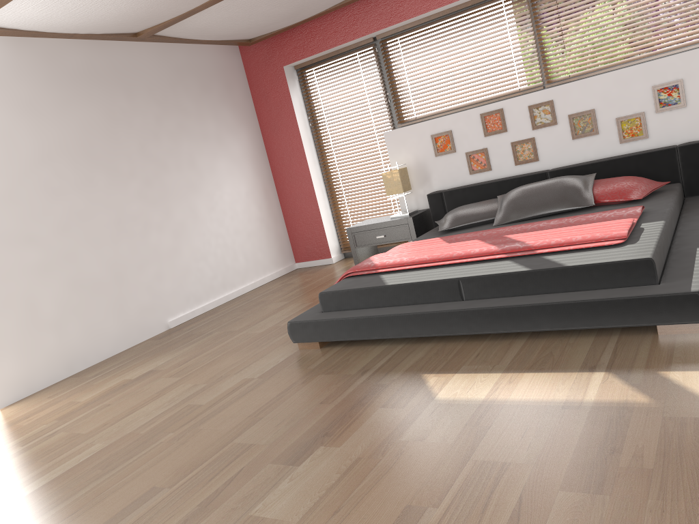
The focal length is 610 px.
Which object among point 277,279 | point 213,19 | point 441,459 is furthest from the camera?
point 277,279

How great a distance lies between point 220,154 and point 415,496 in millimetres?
4737

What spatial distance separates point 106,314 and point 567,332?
3481mm

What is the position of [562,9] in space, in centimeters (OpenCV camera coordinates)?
(172, -205, 490)

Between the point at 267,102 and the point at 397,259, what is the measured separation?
3299 millimetres

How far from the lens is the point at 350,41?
5752 mm

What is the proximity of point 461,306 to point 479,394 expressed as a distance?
0.69 meters

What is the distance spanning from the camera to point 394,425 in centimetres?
237

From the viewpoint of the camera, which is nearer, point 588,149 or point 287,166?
point 588,149

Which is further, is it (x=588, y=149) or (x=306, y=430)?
(x=588, y=149)

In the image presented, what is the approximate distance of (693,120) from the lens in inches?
173

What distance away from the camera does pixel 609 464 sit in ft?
5.82

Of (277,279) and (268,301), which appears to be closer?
(268,301)

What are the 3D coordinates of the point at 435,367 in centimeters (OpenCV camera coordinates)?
(41, 50, 286)

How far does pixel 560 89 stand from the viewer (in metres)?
4.80

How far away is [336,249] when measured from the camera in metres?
6.61

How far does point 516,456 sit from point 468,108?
13.5 feet

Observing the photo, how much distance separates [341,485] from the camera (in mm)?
2028

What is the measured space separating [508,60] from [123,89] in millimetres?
3307

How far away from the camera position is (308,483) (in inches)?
82.4

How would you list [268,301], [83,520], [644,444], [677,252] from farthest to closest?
[268,301], [677,252], [83,520], [644,444]

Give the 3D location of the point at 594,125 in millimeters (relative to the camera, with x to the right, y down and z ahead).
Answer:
(1921, -1066, 4739)

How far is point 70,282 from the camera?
4.52 metres
